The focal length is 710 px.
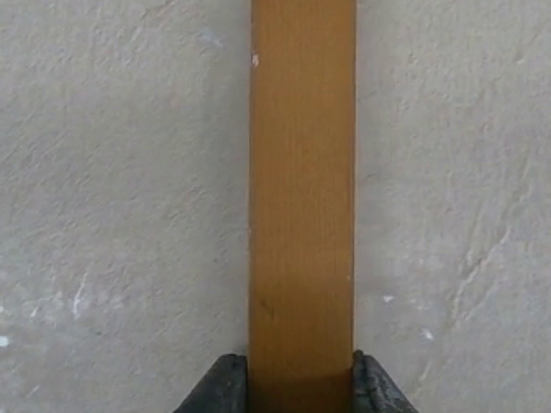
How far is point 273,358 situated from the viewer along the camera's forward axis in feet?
0.406

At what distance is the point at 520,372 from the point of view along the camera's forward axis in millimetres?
155

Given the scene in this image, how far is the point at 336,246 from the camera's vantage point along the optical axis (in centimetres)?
12.6

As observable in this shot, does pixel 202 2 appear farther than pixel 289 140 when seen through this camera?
Yes

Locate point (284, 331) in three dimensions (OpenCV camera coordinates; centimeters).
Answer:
(0.2, 2.2, 12.4)

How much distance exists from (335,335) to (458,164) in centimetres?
5.5

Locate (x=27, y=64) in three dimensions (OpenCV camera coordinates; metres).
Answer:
(-0.052, -0.030, 0.156)

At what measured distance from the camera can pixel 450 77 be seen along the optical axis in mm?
158

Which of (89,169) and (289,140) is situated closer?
(289,140)

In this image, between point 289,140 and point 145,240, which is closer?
point 289,140

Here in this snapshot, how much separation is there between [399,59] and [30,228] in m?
0.088

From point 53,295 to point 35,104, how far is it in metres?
0.041

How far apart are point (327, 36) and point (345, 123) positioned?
0.054ft

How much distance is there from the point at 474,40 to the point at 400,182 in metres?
0.036

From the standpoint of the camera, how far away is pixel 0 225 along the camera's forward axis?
0.153 meters

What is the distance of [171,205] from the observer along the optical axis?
0.507 ft

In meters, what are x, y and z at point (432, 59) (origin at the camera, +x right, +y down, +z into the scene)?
(0.035, -0.032, 0.158)

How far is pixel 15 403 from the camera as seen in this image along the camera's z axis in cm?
15.1

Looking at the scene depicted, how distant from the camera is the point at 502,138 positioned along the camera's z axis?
6.21 inches

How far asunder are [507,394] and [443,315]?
0.91 inches

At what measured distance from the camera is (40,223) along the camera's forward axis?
0.153 m
